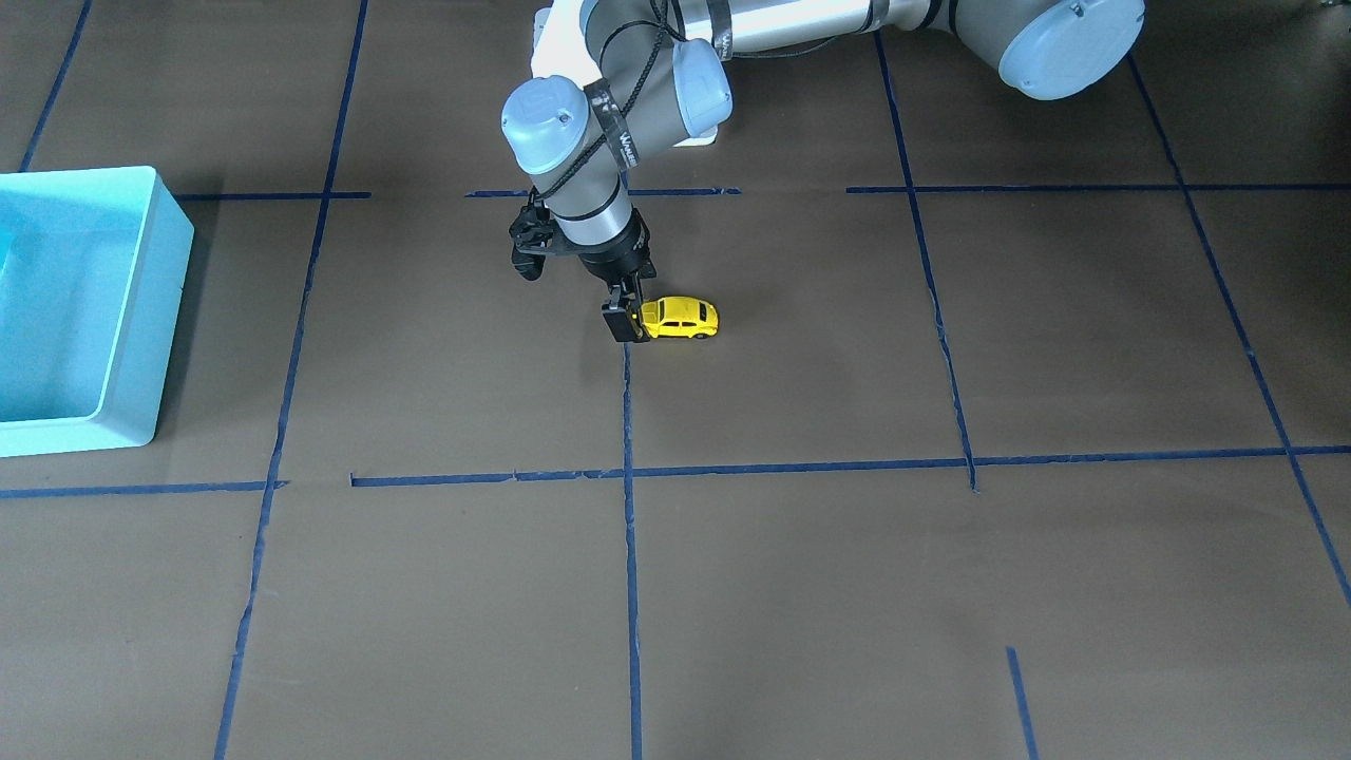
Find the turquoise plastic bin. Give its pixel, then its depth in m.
(95, 263), 0.910 m
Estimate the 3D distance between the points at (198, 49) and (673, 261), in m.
0.780
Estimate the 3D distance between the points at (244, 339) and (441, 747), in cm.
53.1
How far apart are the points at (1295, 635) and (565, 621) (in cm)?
78.8
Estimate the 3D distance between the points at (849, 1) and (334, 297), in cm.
69.0
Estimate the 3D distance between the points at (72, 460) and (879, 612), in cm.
90.5
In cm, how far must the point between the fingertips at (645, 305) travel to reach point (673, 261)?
9.6
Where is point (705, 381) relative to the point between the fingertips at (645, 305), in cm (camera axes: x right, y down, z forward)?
7.3, 9.3, -0.8
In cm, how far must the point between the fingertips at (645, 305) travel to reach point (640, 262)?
12.0
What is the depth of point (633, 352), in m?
0.893
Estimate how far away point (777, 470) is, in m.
0.846
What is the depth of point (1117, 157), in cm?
106.6
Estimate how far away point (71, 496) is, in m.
0.792
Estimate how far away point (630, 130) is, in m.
0.625
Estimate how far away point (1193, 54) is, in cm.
116.0
